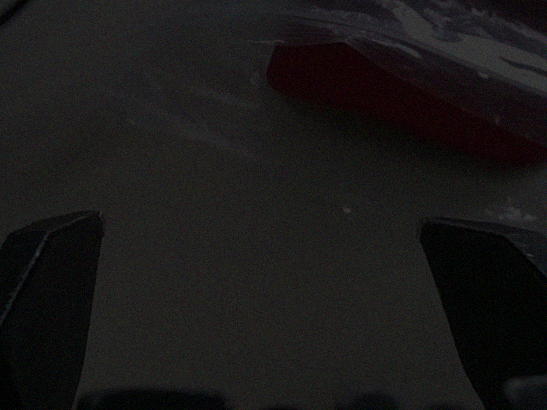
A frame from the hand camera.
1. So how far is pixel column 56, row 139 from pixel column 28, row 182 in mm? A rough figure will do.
Just about 26 millimetres.
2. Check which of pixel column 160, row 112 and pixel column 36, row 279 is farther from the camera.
I'd go with pixel column 160, row 112.
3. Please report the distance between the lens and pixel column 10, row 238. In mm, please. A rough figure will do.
Roughly 71 millimetres.
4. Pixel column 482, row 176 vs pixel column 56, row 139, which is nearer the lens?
Going with pixel column 482, row 176.
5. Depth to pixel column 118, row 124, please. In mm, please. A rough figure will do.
I'd say 243 millimetres.
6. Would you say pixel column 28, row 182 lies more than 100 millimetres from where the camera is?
Yep
